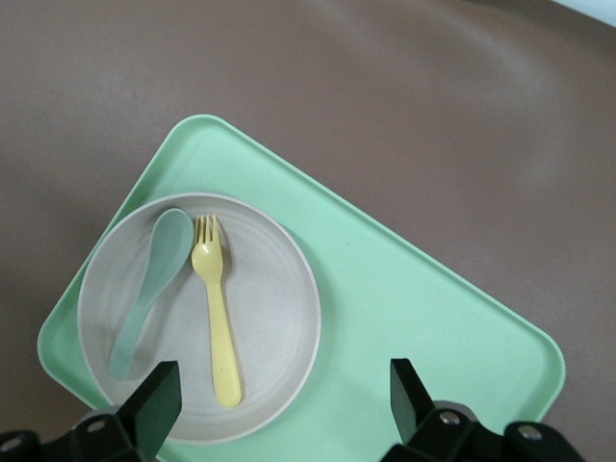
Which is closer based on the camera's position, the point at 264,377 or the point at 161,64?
the point at 264,377

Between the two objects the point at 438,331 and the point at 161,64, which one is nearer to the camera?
the point at 438,331

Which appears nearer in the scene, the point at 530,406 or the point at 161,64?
the point at 530,406

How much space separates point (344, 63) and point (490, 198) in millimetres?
168

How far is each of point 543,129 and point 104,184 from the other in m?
0.379

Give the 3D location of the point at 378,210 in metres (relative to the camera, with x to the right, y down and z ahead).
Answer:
(0.057, -0.019, 0.312)

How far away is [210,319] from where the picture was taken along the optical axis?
307 mm

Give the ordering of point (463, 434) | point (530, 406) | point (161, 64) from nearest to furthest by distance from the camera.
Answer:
point (463, 434), point (530, 406), point (161, 64)

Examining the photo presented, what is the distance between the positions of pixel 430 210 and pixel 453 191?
25mm

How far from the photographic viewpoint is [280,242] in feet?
0.994

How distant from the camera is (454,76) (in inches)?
12.26

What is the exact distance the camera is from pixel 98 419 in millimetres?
107

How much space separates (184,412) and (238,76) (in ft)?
0.956

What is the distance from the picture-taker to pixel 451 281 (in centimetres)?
30.3

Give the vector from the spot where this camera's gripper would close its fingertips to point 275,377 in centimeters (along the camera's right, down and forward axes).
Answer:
(-1.8, 6.1, 14.5)

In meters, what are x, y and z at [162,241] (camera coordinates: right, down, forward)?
(-0.120, 0.007, 0.302)

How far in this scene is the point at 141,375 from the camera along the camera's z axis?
1.023 ft

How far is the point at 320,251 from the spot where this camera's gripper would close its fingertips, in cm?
15.5

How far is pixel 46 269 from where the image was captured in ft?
1.086

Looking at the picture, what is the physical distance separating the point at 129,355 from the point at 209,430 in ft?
0.294

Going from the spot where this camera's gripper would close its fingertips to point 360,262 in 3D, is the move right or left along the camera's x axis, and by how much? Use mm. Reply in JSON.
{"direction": "right", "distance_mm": 52}

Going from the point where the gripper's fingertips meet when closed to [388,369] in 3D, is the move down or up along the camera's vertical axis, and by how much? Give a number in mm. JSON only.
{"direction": "down", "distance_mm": 52}

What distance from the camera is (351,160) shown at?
31.5 centimetres

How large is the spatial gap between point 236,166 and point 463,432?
26.8cm

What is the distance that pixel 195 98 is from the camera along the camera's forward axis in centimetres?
32.7

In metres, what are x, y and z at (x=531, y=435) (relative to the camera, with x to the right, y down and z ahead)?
(0.057, 0.052, 0.094)

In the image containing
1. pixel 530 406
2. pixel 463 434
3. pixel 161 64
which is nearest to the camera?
pixel 463 434
